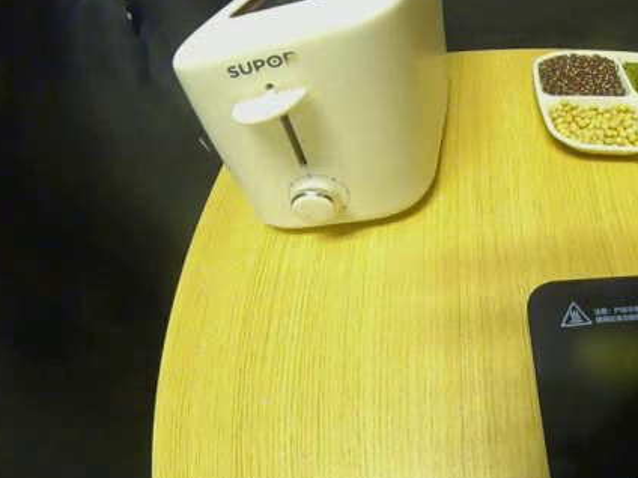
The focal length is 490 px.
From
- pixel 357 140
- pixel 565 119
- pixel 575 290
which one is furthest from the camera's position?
pixel 565 119

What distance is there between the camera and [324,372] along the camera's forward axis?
0.252 meters

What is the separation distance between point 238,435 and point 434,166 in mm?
212

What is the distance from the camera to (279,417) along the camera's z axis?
0.804ft

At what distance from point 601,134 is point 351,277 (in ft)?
0.664

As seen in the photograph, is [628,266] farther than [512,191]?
No

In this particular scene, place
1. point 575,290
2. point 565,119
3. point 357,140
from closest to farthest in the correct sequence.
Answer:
point 575,290, point 357,140, point 565,119

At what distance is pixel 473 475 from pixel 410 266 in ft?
0.450

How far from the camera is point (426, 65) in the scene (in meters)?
0.265

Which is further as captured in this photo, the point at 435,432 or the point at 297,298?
the point at 297,298

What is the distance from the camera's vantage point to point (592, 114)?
12.00 inches

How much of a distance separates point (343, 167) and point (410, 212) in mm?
66

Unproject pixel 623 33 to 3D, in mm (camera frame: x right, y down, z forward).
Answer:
(246, -240, 358)

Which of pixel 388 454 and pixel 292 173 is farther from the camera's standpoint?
pixel 292 173

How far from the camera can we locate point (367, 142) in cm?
25.0

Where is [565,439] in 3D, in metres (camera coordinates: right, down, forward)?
(0.091, 0.089, 0.152)

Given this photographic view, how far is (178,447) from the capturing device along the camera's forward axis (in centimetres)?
25.7

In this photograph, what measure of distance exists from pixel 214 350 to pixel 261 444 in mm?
73

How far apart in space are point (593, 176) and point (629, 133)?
0.053 metres

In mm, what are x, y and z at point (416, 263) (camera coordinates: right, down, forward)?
(57, 17, 276)

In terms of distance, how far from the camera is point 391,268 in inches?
11.01

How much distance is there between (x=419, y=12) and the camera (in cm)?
23.6

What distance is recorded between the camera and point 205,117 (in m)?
0.255
